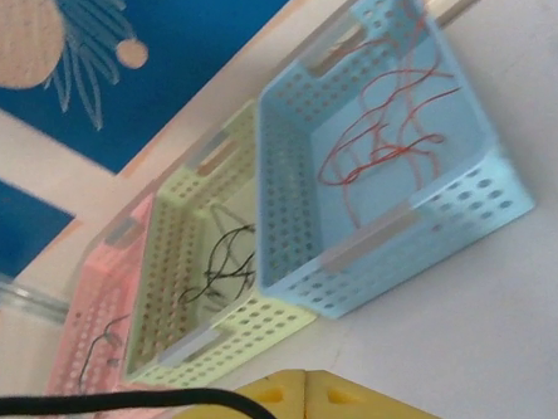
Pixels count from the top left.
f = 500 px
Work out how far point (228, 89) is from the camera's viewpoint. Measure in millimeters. 624
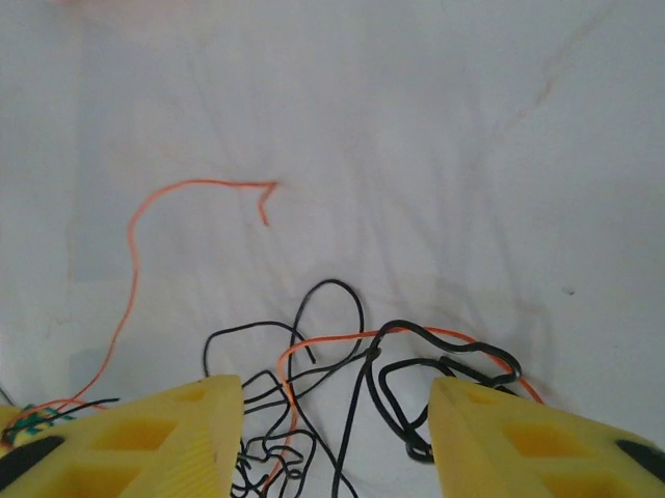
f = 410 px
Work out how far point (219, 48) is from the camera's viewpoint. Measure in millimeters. 220
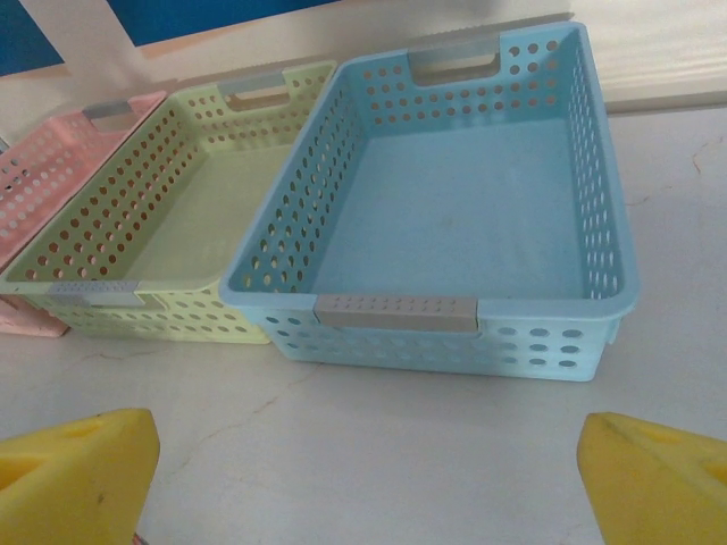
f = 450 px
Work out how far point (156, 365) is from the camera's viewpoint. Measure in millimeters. 344
